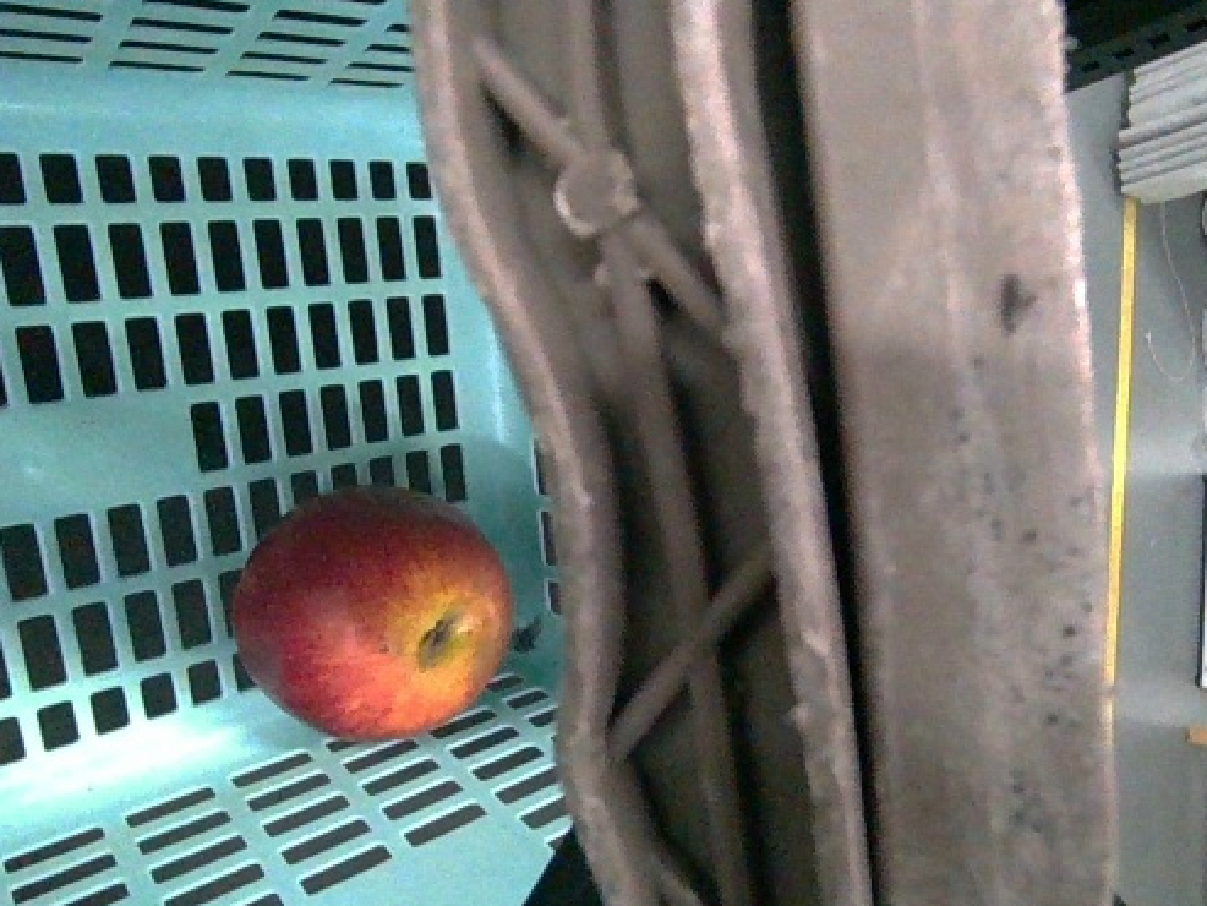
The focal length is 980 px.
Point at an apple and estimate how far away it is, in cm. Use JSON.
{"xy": [375, 610], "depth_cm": 24.9}
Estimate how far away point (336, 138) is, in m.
0.30
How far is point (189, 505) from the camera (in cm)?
28.6
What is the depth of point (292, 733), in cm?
31.0
